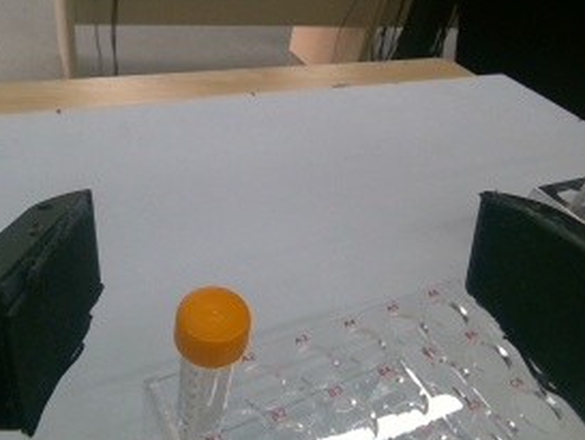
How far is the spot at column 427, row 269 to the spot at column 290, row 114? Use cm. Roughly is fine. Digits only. 22
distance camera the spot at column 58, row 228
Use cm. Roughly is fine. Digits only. 8
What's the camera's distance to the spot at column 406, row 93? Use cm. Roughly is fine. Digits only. 57
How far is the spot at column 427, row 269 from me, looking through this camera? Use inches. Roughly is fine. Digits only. 13
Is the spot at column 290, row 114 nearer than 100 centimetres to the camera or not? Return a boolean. True
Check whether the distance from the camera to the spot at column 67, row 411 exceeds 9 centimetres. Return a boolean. True
